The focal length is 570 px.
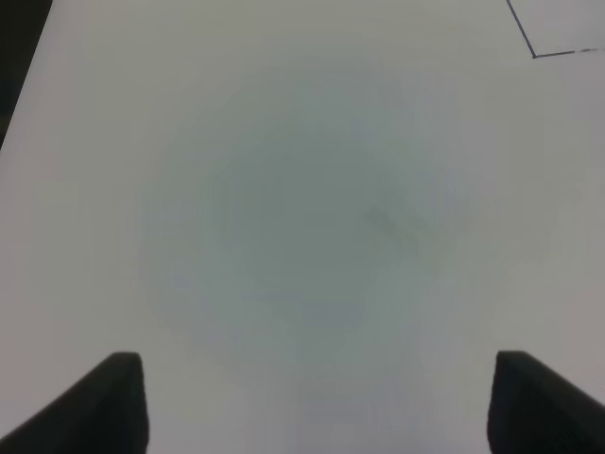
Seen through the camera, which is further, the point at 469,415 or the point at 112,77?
the point at 112,77

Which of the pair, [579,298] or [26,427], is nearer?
[26,427]

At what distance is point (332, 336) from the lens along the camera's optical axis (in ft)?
1.256

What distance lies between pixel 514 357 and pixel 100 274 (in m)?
0.357

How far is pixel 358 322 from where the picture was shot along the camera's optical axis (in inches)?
15.23

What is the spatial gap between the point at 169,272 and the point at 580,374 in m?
0.281

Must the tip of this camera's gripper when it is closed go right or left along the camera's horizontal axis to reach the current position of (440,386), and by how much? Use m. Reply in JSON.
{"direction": "right", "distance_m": 0.080}

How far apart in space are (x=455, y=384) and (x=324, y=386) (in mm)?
82

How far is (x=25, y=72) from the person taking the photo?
533 millimetres

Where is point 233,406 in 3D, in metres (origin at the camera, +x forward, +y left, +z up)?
(0.363, 0.047, -0.111)

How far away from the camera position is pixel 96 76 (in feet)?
1.717

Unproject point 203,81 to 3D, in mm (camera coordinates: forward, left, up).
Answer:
(512, 93, 132)

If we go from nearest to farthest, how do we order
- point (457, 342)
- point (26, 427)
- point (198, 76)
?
1. point (26, 427)
2. point (457, 342)
3. point (198, 76)

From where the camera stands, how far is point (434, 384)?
14.28 inches

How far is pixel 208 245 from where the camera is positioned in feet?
1.395

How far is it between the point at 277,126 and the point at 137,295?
0.180 metres

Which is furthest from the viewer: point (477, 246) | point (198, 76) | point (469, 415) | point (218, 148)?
point (198, 76)

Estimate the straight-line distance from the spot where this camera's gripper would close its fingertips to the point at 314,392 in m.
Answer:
0.252

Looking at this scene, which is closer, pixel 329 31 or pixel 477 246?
pixel 477 246

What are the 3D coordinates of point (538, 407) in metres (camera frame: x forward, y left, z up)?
(0.101, -0.040, -0.031)

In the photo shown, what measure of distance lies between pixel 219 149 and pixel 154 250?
4.00 inches

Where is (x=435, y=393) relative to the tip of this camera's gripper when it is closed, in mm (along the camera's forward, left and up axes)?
(236, -76, -72)

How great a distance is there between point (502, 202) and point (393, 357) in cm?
14.7

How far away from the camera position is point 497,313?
384 millimetres

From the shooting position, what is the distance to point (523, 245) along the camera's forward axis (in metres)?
0.409

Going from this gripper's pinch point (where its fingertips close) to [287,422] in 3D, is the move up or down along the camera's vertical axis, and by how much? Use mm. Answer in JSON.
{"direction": "down", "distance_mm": 88}

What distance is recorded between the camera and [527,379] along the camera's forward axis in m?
0.106
